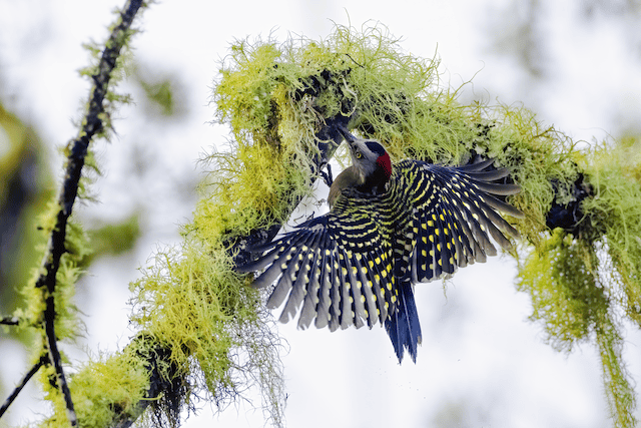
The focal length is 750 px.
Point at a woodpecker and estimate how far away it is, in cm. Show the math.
Pixel: (384, 242)
Edges: (267, 302), (508, 173)
Size in the image = √((508 - 267)² + (302 - 173)²) = 273 px
Physical size ≈ 26.0 cm
Depth = focal length × physical size / size in the image = 750 × 26.0 / 273 = 71.4 cm
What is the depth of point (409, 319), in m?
0.724
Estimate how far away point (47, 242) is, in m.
0.485
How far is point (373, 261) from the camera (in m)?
0.692
